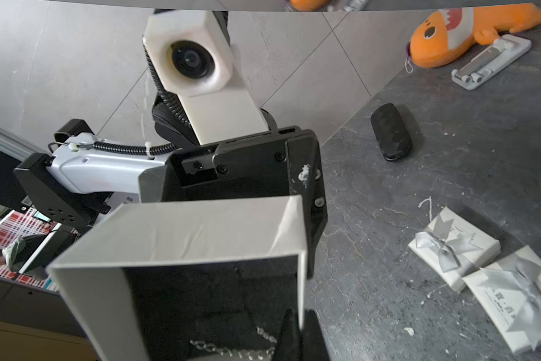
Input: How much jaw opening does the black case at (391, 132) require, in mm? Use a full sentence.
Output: To grasp the black case at (391, 132), the gripper must open about 43 mm.
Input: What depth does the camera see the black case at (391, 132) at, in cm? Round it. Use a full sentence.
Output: The camera is separated from the black case at (391, 132) by 35 cm.
